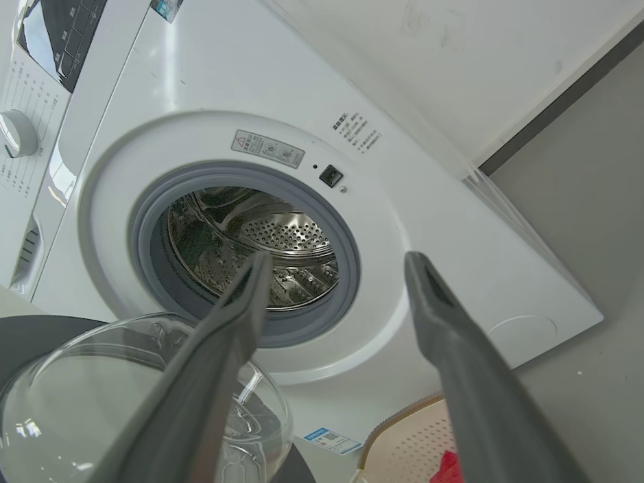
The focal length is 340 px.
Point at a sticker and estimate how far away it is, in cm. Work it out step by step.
Location: (256, 145)
Edges: (234, 138), (302, 159)
Span in pixels = sqrt((302 - 234)**2 + (159 - 138)**2) = 71 px
Real span ~ 8.3 cm
Depth = focal length * real span / span in pixels = 340 * 8.3 / 71 = 39.7 cm
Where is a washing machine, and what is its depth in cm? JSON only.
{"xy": [192, 149], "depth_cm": 41.1}
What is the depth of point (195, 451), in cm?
6.2
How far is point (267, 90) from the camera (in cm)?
35.1
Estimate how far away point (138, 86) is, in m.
0.359
